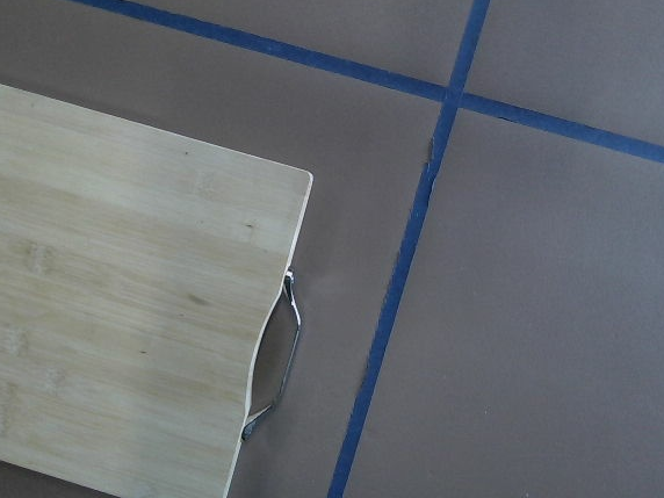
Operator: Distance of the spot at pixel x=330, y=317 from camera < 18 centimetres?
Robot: no
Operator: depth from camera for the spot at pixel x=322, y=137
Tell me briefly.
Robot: About 35.6 centimetres from the camera.
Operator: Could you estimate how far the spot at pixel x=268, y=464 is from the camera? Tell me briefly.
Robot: 37.2 centimetres from the camera.
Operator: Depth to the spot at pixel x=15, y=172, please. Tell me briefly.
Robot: About 35.6 centimetres.
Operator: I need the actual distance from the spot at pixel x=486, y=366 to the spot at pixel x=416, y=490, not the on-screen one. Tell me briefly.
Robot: ~9.8 centimetres
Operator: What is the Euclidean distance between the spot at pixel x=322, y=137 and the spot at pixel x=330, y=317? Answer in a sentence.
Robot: It comes to 12.1 centimetres.
